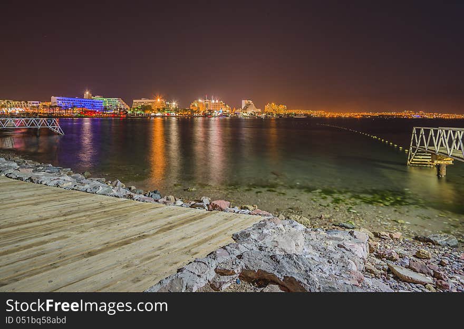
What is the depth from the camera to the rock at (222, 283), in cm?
385.0
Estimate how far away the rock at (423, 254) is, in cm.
634.0
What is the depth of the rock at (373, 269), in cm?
489.8
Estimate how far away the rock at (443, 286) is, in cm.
455.1
